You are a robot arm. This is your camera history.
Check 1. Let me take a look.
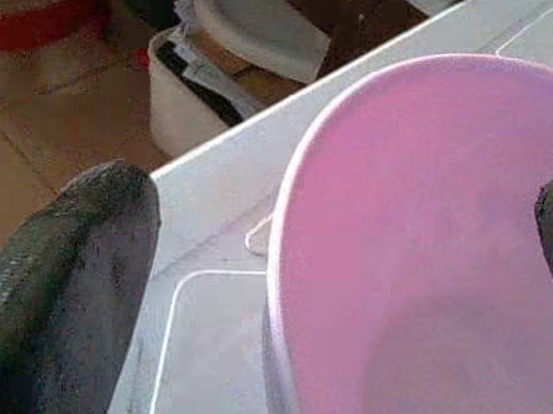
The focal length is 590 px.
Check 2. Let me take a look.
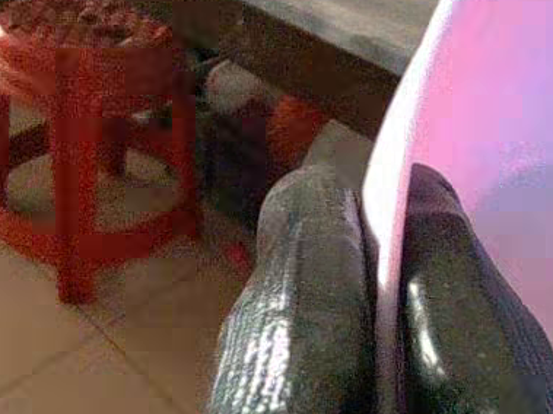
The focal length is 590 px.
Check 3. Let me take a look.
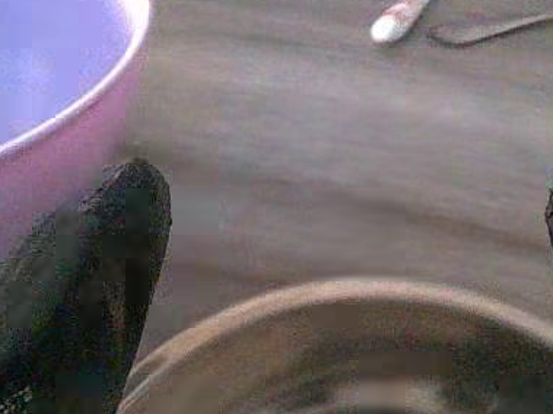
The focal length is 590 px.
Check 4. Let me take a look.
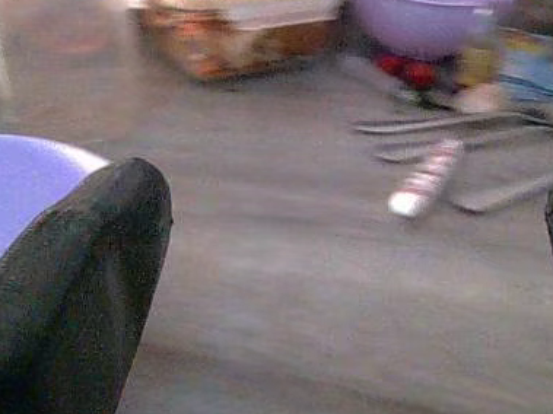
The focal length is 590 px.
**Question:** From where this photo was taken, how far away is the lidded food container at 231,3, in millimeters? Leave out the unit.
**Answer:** 362

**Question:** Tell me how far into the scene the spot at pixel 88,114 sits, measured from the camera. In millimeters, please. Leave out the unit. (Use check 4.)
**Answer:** 331

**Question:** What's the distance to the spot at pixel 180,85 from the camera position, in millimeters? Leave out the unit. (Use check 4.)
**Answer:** 402

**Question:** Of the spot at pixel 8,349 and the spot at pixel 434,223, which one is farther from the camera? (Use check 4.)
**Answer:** spot at pixel 434,223

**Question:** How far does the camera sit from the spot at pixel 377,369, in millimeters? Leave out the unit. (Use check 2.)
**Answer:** 65

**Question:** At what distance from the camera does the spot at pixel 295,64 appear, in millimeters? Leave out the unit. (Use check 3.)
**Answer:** 227

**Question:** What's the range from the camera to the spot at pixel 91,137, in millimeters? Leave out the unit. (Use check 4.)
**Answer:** 338

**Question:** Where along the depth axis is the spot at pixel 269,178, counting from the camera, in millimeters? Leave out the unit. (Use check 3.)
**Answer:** 181

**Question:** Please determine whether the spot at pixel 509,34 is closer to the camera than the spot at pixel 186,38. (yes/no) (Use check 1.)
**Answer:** yes

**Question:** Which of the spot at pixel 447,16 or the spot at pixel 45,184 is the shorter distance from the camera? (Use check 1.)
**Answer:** spot at pixel 447,16

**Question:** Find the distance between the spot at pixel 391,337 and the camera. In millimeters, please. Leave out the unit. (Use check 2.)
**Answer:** 66

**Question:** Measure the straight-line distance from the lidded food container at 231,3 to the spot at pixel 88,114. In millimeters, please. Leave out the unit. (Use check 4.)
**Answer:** 112

